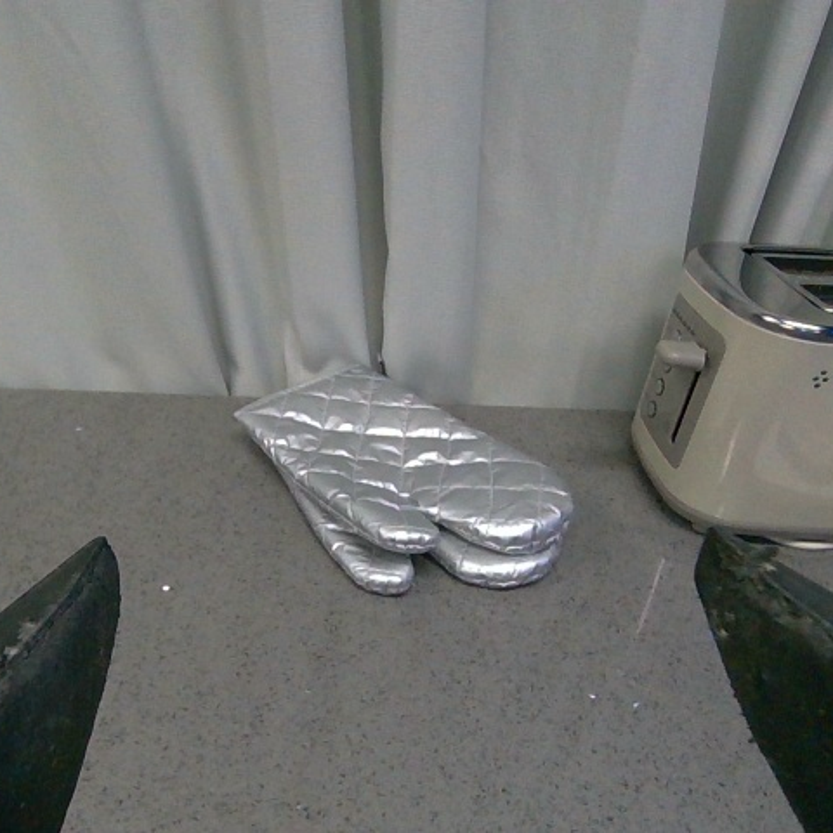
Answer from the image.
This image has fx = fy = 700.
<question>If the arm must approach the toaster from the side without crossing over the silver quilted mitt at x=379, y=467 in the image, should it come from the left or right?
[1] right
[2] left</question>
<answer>1</answer>
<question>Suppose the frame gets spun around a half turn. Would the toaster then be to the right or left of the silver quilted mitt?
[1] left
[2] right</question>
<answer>1</answer>
